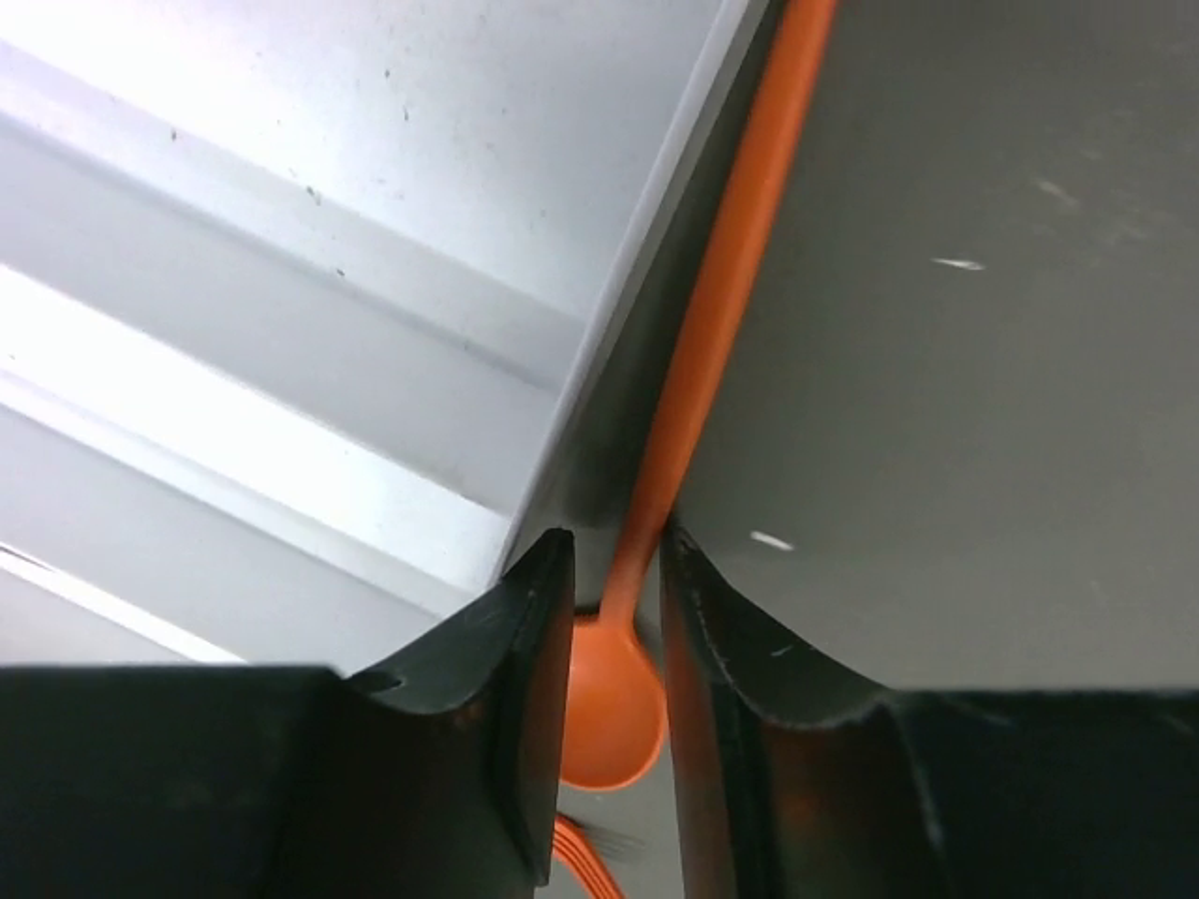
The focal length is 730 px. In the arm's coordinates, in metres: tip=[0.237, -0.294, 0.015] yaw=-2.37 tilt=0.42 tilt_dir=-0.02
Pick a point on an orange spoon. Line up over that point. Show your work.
Orange spoon: at (613, 735)
Where the gripper would land: (613, 544)
Gap right in the picture ≈ 0.001 m
Gap up in the picture ≈ -0.055 m
Picture right, in the arm's axes = (cos(yaw), sin(yaw)) = (cos(-2.37), sin(-2.37)) = (-0.717, -0.697)
Picture up, in the arm's axes = (-sin(yaw), cos(yaw)) = (0.697, -0.717)
Move = gap right * picture right + gap up * picture up = 0.001 * (-0.717, -0.697) + (-0.055) * (0.697, -0.717) = (-0.039, 0.039) m
New position = tip + move = (0.237, -0.294) + (-0.039, 0.039) = (0.198, -0.255) m
Length of the move = sqrt((-0.039)^2 + 0.039^2) = 0.055 m
Lined up already (within 0.02 m)? 0.055 >= 0.02, so no
